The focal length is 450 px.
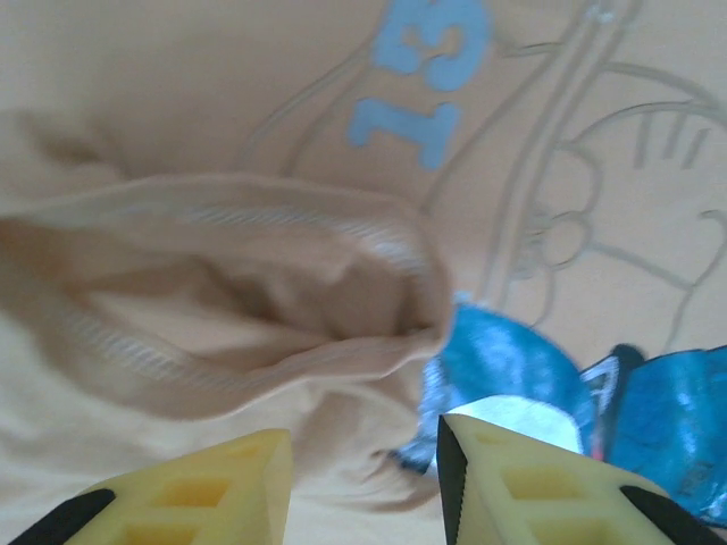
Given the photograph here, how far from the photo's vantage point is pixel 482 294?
13.8 cm

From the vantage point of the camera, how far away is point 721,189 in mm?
128

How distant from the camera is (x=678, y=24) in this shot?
4.56 inches

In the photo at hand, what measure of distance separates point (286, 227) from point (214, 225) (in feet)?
0.064

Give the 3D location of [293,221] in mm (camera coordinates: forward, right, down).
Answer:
(124, -18, -14)

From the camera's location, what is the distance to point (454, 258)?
0.135 metres

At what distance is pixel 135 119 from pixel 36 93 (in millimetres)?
27

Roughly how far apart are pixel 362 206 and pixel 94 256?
0.074 meters

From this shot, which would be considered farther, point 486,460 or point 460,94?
point 460,94

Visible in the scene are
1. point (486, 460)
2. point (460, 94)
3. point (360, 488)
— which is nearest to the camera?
point (486, 460)

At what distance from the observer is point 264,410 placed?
0.138 m

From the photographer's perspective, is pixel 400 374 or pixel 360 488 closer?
pixel 400 374

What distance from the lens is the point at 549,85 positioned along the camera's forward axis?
4.74 inches

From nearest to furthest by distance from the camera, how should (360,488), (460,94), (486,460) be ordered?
(486,460) → (460,94) → (360,488)

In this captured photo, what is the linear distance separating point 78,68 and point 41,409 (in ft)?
0.344

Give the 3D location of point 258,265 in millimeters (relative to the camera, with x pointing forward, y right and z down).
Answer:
(129, -29, -2)

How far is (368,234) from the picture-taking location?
0.421ft

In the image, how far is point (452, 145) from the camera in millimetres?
125

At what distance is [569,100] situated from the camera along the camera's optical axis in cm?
12.1

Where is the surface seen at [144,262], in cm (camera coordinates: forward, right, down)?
(12.2, -5.9, -0.3)

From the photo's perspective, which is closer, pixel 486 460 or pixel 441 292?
pixel 486 460

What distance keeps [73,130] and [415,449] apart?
14.5 centimetres

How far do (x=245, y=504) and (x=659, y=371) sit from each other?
141mm
